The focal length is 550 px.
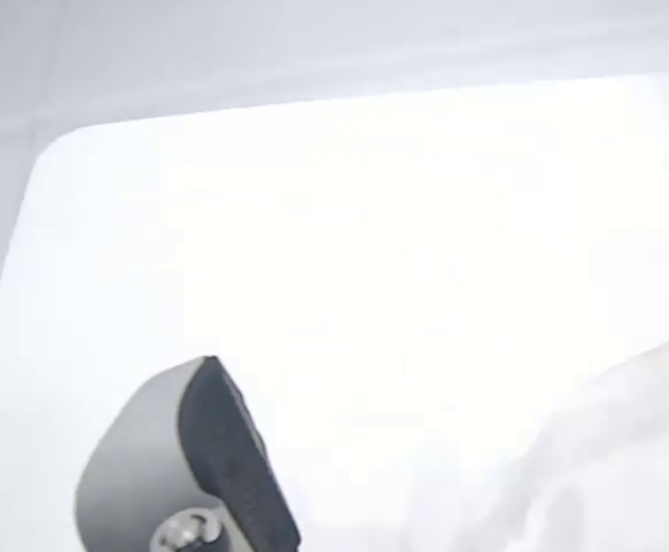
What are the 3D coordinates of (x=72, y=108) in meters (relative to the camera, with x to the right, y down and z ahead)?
(-0.587, -0.375, 1.527)

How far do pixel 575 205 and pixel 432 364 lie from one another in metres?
0.126

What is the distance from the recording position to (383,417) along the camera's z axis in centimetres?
24.6

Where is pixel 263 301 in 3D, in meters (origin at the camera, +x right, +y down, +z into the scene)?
(-0.035, 0.013, 0.298)

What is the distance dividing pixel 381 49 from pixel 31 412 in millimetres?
1350

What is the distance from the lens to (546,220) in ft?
0.957

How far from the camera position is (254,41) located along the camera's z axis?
1564mm

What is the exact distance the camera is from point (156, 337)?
0.298 m

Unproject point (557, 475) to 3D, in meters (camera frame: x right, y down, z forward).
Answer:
(0.092, 0.084, 0.211)

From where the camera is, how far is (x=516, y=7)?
1.481m

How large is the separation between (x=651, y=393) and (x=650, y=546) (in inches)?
2.80

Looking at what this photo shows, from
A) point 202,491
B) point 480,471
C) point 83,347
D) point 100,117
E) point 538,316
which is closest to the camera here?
point 202,491

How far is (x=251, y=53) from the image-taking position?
1538 millimetres

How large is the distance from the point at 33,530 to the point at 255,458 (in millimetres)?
190

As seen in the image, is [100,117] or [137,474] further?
[100,117]

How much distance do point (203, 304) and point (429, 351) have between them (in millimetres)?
119

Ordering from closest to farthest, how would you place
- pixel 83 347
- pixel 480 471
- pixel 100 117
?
pixel 480 471
pixel 83 347
pixel 100 117

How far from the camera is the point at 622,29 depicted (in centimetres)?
136.3

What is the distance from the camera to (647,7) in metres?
1.399

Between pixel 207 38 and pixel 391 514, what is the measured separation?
157.6 centimetres

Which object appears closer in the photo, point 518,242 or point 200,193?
point 518,242

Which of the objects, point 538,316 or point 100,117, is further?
point 100,117

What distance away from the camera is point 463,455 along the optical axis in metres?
0.227
